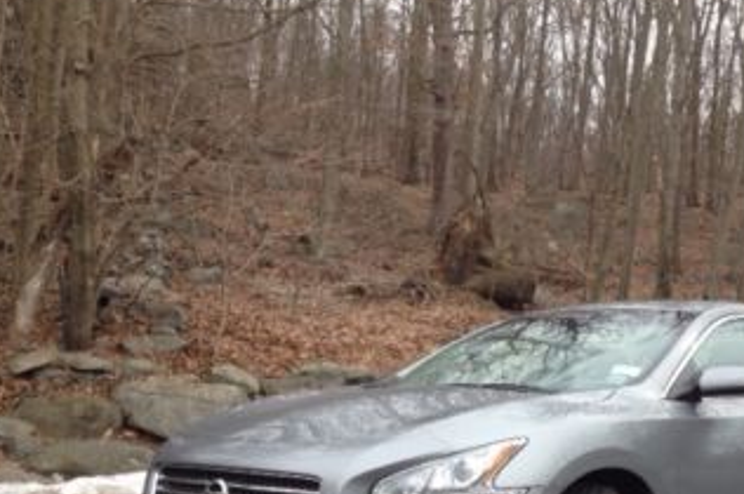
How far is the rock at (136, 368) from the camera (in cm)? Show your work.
Edges: (118, 369), (157, 365)
True size ≈ 40.1 cm
Size in pixels = √((157 - 118)² + (369 - 365)²) = 39 px
Focal length ≈ 1190 px
Depth = focal length × true size / size in pixels = 1190 × 40.1 / 39 = 1223.6 cm
